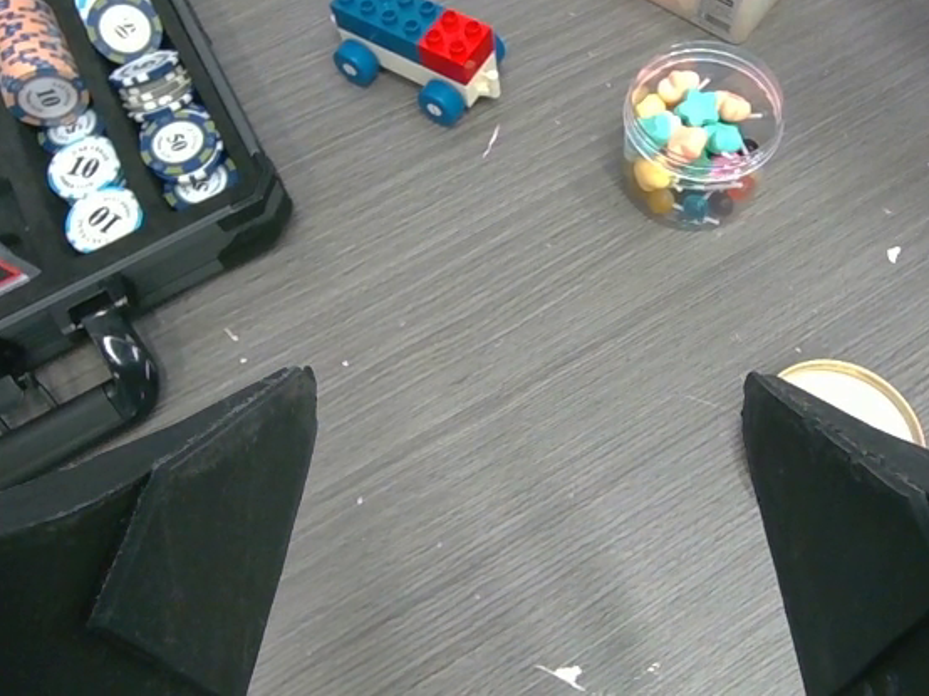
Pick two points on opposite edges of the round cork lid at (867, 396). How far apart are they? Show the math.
True size ≈ 6.5 cm
Opposite edges: (801, 362), (920, 424)
Size in pixels = √((920 − 801)² + (424 − 362)²) = 134 px
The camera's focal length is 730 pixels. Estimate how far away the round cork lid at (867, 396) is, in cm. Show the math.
Depth = focal length × true size / size in pixels = 730 × 6.5 / 134 = 35.4 cm
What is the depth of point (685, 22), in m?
0.474
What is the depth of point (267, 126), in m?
0.450
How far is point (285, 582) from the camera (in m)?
0.344
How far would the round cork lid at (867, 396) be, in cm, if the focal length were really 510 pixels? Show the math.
Depth = focal length × true size / size in pixels = 510 × 6.5 / 134 = 24.7 cm
